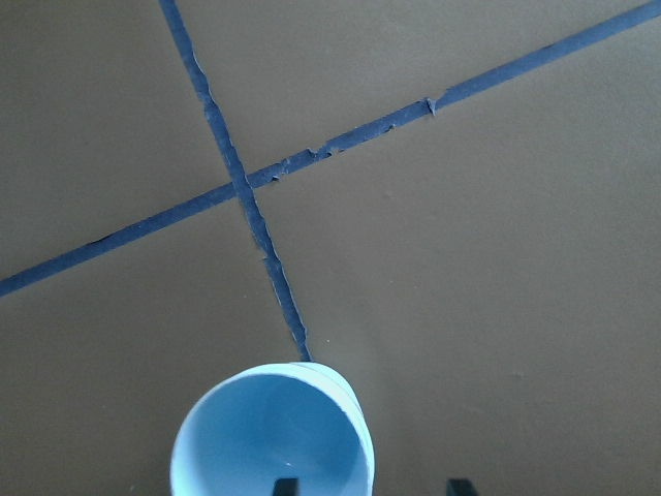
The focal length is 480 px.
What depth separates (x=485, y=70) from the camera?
0.289 metres

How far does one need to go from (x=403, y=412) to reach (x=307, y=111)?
188 millimetres

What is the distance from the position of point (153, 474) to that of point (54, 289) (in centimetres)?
12.8

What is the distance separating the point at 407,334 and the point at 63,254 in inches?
8.57

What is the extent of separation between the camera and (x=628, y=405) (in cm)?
26.1

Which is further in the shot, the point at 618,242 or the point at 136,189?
the point at 136,189

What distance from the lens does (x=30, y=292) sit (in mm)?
298

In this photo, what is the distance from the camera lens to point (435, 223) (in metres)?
0.281

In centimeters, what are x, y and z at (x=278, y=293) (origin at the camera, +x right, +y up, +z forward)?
(-3.2, -2.8, 28.4)

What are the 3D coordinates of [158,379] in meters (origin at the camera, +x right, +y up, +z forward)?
(-0.103, -0.079, 0.285)

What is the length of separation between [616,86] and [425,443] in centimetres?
23.6

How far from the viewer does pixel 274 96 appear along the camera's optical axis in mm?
298

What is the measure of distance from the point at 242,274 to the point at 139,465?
12.7cm

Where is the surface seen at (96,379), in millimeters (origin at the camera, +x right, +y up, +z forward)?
(-142, -80, 288)

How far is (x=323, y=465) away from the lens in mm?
264

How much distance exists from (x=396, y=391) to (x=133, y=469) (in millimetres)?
161

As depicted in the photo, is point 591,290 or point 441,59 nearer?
point 591,290

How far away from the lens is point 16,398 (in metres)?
0.291

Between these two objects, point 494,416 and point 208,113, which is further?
point 208,113

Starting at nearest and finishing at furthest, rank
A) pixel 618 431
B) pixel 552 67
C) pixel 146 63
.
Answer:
pixel 618 431, pixel 552 67, pixel 146 63

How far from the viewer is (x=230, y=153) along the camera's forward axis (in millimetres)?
297

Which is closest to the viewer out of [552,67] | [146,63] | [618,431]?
[618,431]

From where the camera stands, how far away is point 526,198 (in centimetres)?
27.8
